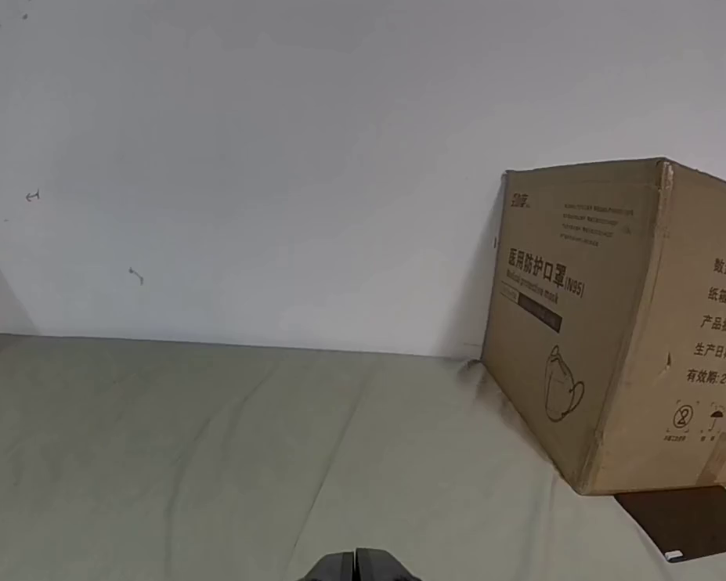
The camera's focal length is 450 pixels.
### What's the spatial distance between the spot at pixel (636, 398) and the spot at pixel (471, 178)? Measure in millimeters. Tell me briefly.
roughly 692 millimetres

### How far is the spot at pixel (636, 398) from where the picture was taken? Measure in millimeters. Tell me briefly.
Somewhere near 540 millimetres.

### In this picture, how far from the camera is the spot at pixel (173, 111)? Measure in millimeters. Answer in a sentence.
That's 995 millimetres.

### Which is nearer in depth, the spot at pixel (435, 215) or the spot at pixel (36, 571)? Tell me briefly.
The spot at pixel (36, 571), I think.

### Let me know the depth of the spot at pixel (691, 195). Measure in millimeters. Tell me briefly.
Around 483 millimetres.

